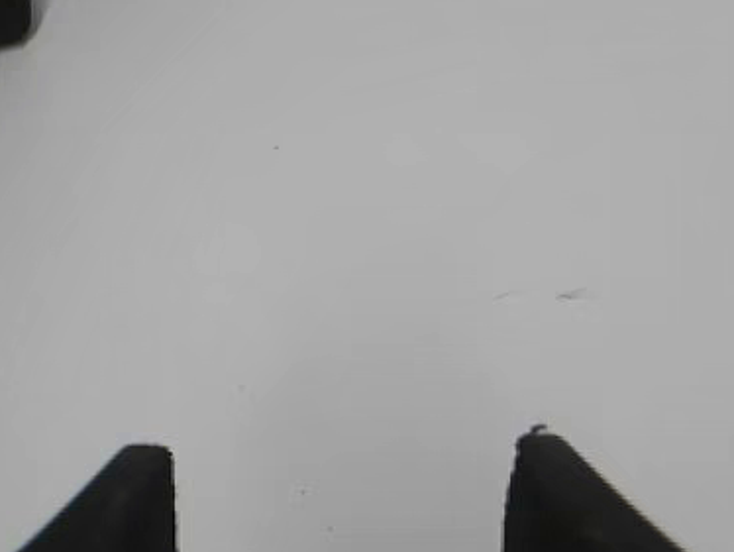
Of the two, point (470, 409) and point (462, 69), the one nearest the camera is point (470, 409).
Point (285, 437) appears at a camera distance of 34.4 cm.
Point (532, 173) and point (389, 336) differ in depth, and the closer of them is point (389, 336).
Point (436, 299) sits 38.8 cm from the camera.
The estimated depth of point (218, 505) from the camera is 32.6 cm.
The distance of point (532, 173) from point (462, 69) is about 6.8 cm.
